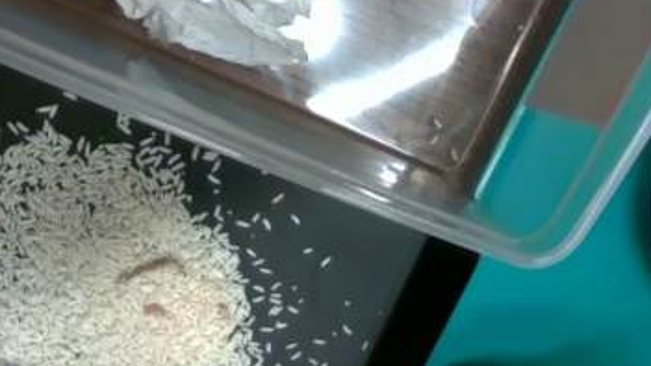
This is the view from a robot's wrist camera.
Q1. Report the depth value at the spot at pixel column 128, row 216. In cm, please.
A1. Roughly 28.3 cm.

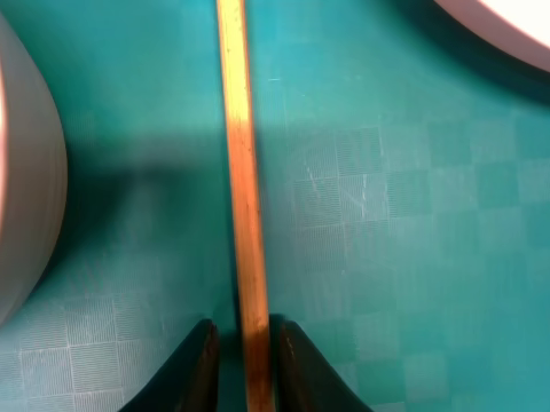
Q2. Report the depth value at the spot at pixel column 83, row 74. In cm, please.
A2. Roughly 9.4 cm.

